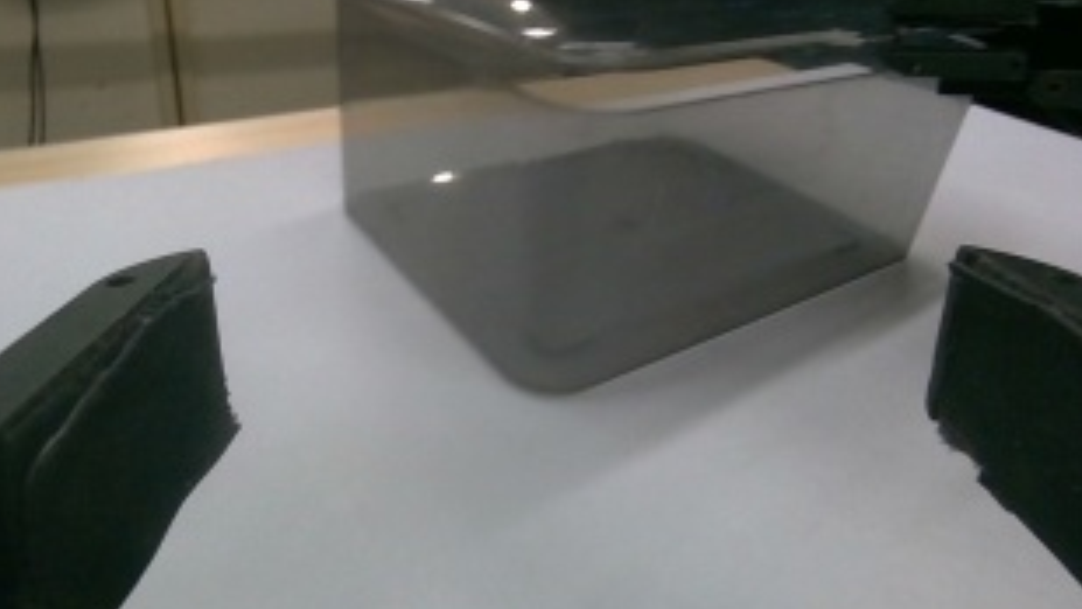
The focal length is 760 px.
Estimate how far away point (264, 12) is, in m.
1.48
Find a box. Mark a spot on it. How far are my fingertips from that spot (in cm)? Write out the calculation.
Where the fingertips would meet: pixel (563, 282), depth ≈ 11.4 cm
Box: pixel (642, 155), depth ≈ 21.4 cm
Forward = object depth − fingertip depth = 21.4 − 11.4 = 10.0 cm
Right of the fingertips ≈ 3.1 cm
Down from the fingertips ≈ -2.9 cm
Distance = √(forward² + right² + down²) = √(10.0² + 3.1² + (-2.9)²) = 10.9 cm
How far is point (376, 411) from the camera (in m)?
0.23
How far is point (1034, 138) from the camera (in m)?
0.51
